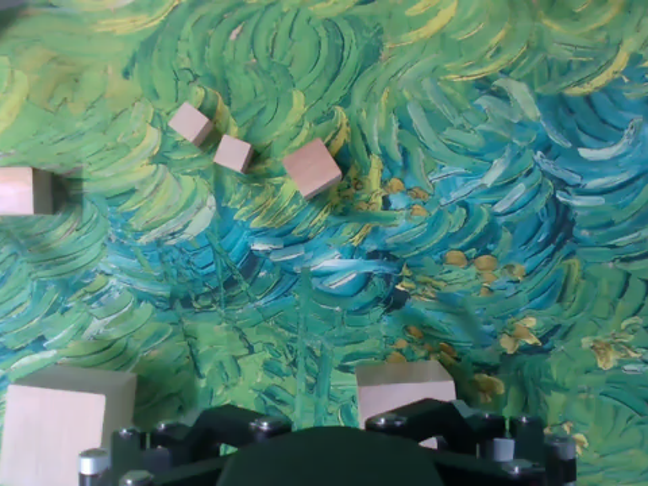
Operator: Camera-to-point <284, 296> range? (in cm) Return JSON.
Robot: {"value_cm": 42.2}
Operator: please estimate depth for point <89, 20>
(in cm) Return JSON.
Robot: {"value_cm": 42.4}
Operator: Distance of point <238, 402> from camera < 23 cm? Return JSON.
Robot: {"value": false}
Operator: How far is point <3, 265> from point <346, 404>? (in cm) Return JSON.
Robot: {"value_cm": 25.2}
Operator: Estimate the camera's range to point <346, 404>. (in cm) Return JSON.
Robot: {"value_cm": 42.2}
